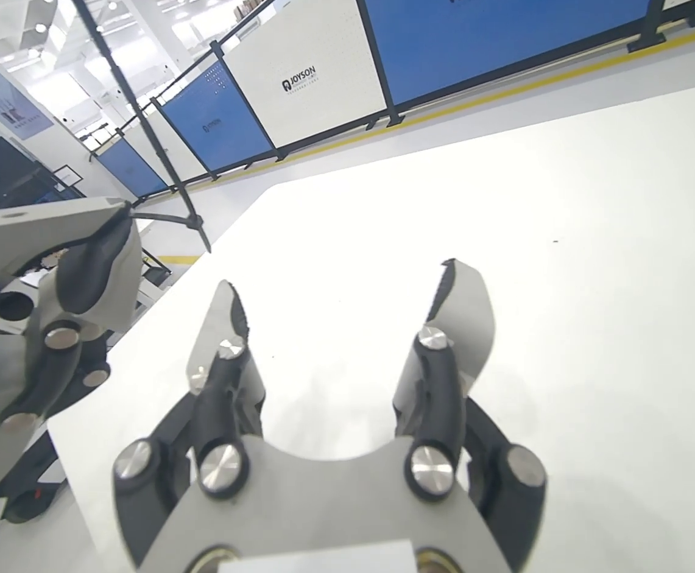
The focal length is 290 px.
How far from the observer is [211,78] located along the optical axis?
2.379 metres

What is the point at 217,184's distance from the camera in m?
3.015

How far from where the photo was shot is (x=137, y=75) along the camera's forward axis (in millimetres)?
3996

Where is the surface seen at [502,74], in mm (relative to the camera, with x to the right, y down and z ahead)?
(961, -1319, 1726)

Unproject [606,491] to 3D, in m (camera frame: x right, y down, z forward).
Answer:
(0.125, 0.099, 0.139)

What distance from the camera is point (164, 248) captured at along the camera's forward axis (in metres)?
2.541

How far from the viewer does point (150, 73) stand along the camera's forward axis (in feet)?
13.471

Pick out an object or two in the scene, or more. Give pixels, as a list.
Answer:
- zip tie (168, 220)

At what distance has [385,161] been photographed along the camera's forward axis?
0.474 meters

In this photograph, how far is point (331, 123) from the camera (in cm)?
232.8

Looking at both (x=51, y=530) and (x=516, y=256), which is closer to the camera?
(x=516, y=256)

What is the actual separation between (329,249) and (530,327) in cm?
23.8

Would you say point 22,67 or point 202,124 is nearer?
point 202,124

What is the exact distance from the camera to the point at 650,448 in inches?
5.61

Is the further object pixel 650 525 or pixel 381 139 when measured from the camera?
pixel 381 139

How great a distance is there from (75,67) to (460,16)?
17.958 feet

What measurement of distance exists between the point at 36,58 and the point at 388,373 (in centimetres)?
651.1

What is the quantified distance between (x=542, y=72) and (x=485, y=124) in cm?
51.8
